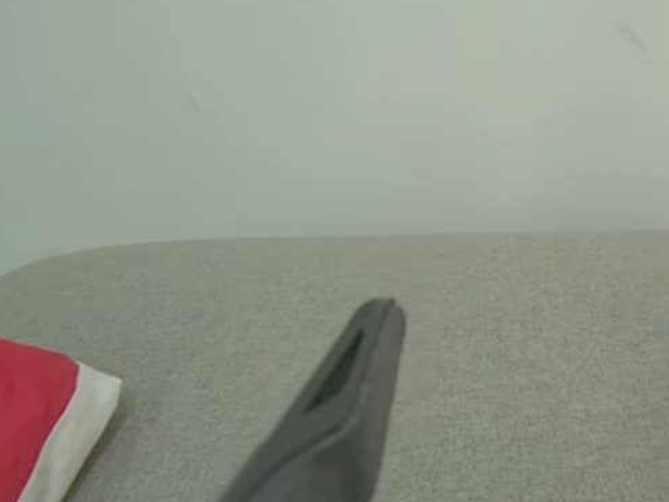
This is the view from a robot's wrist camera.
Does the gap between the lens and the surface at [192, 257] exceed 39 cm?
yes
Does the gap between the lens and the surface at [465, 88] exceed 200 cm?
no
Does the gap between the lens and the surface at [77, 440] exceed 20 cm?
yes
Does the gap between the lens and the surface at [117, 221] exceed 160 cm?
no
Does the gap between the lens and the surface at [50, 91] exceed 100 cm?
no
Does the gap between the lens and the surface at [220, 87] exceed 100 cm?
no
